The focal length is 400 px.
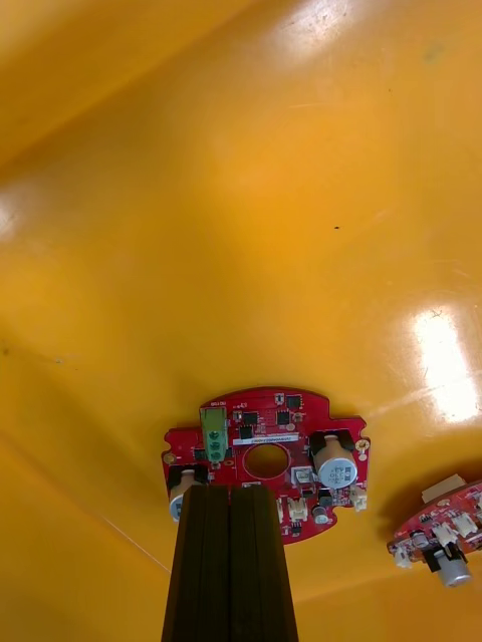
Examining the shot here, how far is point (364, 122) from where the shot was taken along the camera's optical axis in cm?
11.2

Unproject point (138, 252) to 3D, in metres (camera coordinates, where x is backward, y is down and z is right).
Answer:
(-0.130, -0.019, -0.031)

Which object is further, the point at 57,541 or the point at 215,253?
the point at 57,541

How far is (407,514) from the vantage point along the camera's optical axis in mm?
211

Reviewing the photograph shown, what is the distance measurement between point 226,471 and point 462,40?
6.77 inches

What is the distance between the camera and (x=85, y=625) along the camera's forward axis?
6.96 inches

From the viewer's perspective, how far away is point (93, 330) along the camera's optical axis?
0.477 ft

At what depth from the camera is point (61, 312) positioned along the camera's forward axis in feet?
0.46

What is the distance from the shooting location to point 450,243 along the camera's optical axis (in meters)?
0.13

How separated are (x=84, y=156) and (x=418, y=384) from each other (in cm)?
15.1

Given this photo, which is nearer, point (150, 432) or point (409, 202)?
point (409, 202)

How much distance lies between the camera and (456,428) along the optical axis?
0.18m

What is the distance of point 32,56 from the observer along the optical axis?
10.2 cm

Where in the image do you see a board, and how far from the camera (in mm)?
[263,456], 174 mm

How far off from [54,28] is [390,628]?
12.82 inches

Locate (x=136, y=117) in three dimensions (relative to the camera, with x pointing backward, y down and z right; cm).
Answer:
(-11.0, -5.4, -2.7)

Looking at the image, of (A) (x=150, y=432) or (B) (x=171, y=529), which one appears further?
(B) (x=171, y=529)

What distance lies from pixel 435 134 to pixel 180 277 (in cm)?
9.0
